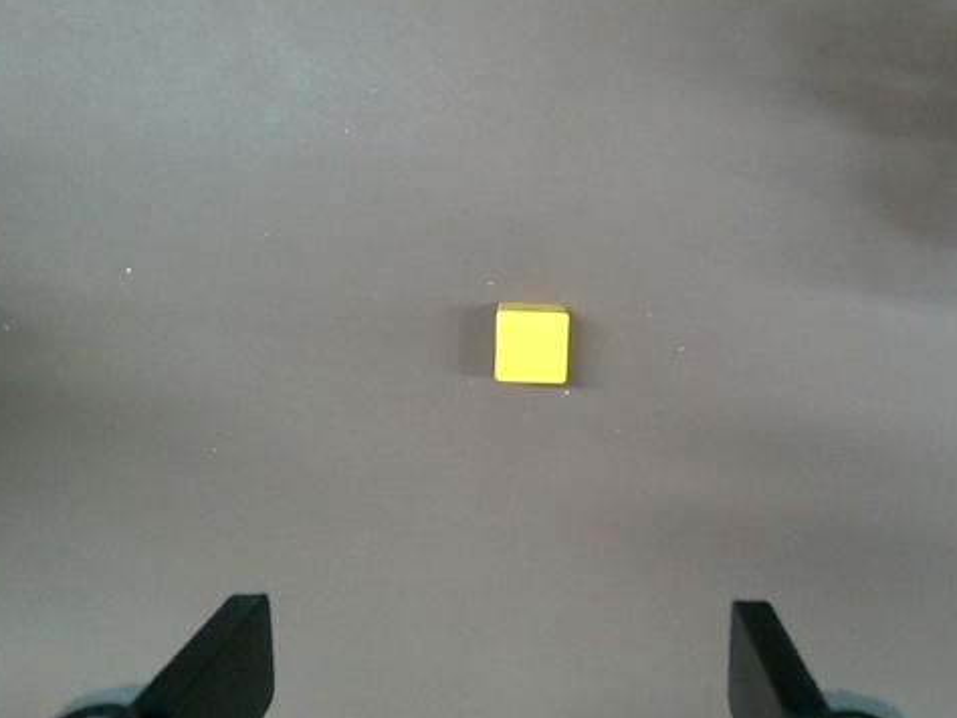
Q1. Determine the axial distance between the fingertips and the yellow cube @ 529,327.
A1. Around 37.6 cm

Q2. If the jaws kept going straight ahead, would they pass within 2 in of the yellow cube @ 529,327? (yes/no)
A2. Yes

